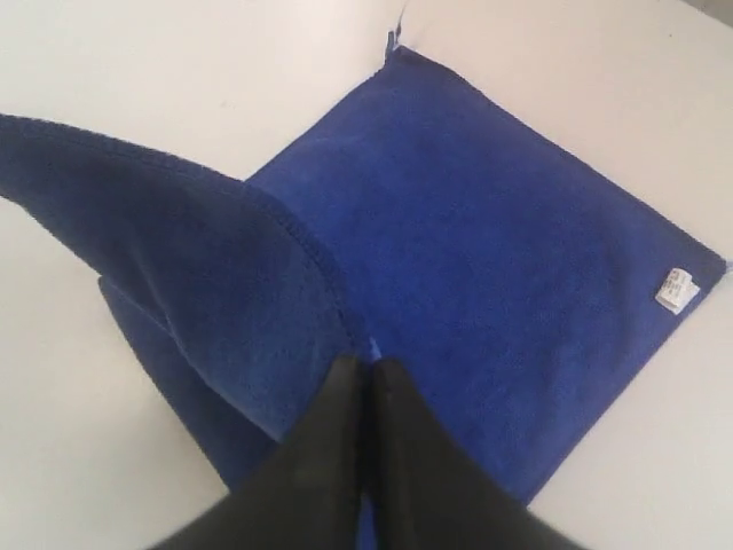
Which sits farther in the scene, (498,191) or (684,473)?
(498,191)

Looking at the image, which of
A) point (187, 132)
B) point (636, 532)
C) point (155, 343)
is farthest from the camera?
point (187, 132)

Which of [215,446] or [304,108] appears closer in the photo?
[215,446]

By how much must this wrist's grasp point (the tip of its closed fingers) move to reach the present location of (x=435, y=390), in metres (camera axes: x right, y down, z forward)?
(0.043, 0.053, 0.223)

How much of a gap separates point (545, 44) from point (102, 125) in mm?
368

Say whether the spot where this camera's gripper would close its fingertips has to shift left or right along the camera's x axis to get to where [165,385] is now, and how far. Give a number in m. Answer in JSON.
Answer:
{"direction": "left", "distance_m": 0.127}

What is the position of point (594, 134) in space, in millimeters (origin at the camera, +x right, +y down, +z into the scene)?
(173, -87, 427)

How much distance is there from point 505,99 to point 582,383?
0.225m

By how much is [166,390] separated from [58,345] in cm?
8.6

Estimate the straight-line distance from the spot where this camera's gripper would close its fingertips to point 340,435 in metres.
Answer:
0.036

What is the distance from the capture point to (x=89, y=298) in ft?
1.303

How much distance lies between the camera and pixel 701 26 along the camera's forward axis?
1.513 ft

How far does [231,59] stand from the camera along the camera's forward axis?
0.481 metres

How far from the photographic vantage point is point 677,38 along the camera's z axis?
458mm

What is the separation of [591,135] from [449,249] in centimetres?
14.8

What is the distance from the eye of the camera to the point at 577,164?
40.9 centimetres

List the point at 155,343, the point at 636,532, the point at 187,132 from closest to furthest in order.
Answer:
1. the point at 636,532
2. the point at 155,343
3. the point at 187,132

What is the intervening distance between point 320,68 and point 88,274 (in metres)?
0.241

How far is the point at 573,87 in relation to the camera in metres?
0.447

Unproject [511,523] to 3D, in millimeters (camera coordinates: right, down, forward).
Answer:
(16, 31, 64)

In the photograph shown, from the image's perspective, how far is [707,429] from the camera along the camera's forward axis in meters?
0.337

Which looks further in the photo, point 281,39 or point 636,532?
point 281,39

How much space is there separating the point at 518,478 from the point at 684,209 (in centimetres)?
22.0

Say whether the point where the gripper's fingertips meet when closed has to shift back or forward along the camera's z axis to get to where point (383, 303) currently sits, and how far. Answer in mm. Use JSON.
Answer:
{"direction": "forward", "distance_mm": 252}

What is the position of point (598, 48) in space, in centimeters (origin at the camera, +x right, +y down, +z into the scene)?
(18.8, -16.3, 46.0)

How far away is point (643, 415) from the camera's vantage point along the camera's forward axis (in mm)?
343

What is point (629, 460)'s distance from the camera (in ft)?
1.095
